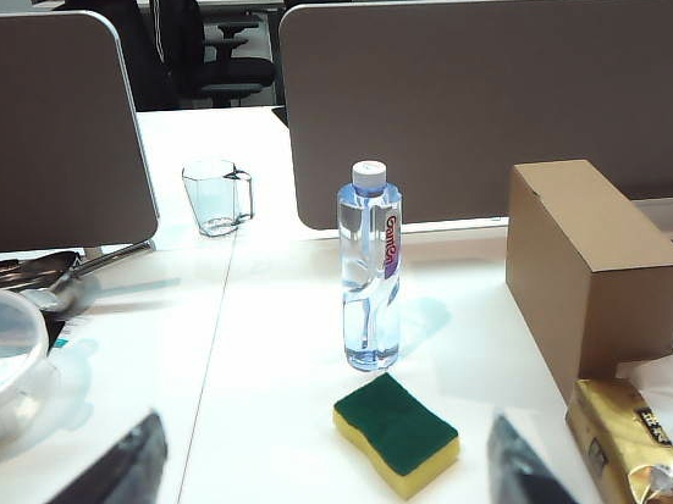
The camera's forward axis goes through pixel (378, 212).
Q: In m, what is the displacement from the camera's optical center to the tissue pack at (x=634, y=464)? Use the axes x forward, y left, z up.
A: (0.435, -0.200, -0.197)
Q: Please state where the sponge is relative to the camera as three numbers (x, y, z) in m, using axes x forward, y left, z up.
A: (0.489, -0.028, -0.205)
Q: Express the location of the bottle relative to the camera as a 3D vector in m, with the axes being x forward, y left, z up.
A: (0.520, 0.008, 0.010)
